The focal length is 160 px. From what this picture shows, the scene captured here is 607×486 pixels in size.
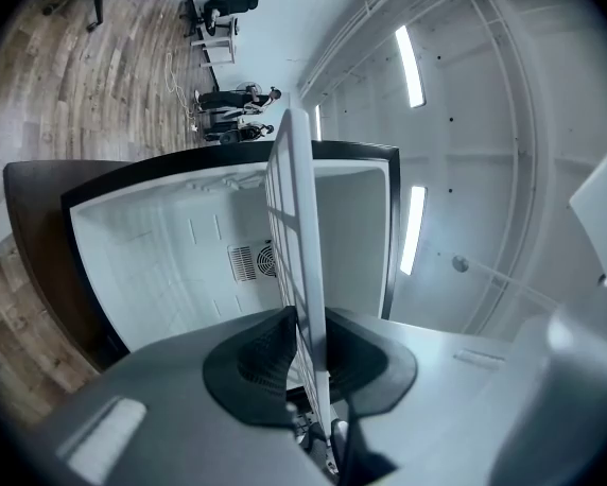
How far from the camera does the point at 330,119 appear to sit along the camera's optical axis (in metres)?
3.976

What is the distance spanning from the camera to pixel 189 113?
5.747 feet

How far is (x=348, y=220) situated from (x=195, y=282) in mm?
365

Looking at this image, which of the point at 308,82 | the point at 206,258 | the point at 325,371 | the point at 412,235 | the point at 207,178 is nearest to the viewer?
the point at 325,371

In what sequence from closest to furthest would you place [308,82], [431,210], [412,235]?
[412,235]
[431,210]
[308,82]

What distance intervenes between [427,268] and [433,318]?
0.968m

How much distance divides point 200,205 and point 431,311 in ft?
11.645

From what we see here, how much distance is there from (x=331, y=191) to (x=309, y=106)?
211.48 inches

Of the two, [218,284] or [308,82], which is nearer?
[218,284]

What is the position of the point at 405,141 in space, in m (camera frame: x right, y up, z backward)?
(1.831, 1.784, -2.215)

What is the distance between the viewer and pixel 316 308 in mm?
83

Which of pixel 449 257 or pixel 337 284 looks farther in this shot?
pixel 449 257

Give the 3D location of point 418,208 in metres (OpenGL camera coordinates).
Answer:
(1.347, 0.386, -1.591)

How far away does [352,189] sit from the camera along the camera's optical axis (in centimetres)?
23.2

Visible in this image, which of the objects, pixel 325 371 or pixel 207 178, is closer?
pixel 325 371

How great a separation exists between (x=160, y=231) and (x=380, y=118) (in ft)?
12.795

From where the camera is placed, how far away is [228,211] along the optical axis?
31.6 cm

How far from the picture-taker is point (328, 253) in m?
0.368

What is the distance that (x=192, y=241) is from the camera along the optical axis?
0.311 metres

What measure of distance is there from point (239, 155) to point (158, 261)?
279 mm

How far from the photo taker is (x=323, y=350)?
8.9 centimetres

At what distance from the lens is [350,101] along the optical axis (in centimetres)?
314.8

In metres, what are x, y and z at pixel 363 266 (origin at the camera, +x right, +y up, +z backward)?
(0.101, -0.041, -0.259)
